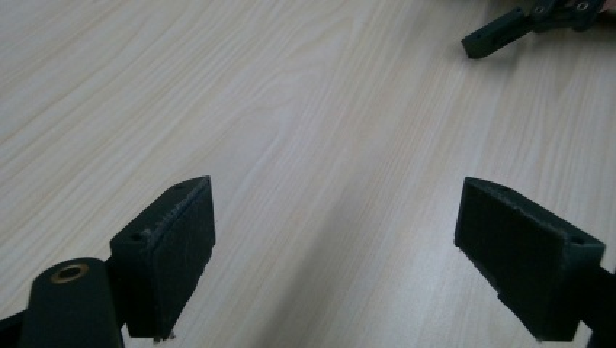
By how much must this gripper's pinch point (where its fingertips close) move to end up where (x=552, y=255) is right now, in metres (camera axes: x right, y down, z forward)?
(0.042, 0.010, -0.048)

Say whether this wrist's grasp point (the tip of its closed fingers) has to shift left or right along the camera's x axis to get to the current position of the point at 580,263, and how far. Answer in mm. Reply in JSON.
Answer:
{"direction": "right", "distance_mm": 45}

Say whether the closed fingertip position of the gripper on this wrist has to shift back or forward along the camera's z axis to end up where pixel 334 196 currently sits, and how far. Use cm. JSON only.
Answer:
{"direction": "forward", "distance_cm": 7.6}

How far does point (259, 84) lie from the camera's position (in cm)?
22.4

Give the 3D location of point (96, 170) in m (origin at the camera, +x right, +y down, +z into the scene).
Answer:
(-0.127, -0.002, 0.187)

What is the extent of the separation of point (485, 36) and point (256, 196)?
0.20 meters

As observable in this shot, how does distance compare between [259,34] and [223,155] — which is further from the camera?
[259,34]

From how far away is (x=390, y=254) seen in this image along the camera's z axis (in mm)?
176

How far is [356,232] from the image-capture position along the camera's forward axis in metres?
0.18

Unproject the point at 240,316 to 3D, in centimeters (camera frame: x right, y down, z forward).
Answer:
(-3.4, 7.2, 15.8)

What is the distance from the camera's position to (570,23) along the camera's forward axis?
0.20 metres

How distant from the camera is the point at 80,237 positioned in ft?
0.56

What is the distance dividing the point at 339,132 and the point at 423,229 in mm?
81

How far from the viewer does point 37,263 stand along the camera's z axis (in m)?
0.16

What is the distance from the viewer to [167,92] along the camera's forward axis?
0.708ft

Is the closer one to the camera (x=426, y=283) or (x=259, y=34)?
(x=426, y=283)

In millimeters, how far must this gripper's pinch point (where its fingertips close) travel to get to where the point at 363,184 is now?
84

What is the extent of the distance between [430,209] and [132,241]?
0.548 ft

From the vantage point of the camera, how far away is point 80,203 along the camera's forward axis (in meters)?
0.18

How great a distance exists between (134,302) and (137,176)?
0.14 meters

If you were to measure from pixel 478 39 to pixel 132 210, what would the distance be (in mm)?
257

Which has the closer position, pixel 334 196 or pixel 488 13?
pixel 334 196

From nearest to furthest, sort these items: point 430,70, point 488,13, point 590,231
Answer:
point 590,231, point 430,70, point 488,13

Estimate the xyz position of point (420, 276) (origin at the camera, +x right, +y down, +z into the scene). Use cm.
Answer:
(6.1, 5.6, 17.1)

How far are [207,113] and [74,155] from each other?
83mm

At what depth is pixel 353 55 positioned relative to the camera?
0.799 feet

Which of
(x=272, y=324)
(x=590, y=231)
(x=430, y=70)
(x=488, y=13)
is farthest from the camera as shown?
(x=488, y=13)
